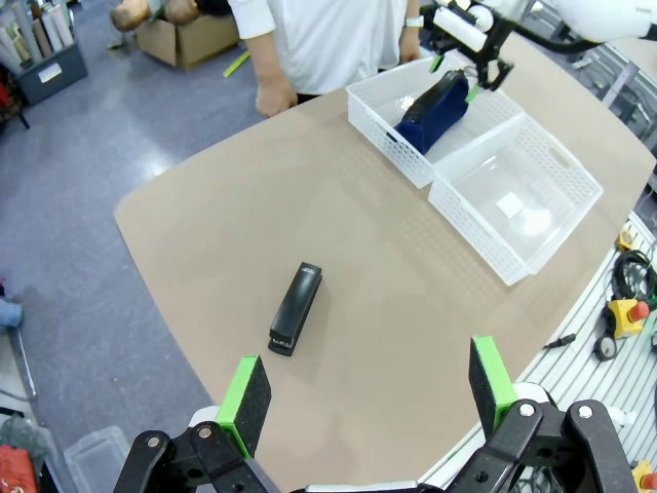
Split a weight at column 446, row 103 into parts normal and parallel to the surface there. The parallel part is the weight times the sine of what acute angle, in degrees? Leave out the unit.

75

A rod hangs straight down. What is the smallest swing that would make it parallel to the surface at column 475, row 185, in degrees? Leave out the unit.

90

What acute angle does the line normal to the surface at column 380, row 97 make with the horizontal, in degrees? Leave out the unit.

9

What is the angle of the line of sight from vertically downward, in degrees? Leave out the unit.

28

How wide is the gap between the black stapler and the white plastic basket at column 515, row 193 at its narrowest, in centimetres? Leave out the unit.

22

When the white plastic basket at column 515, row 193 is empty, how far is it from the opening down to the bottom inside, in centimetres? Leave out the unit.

7

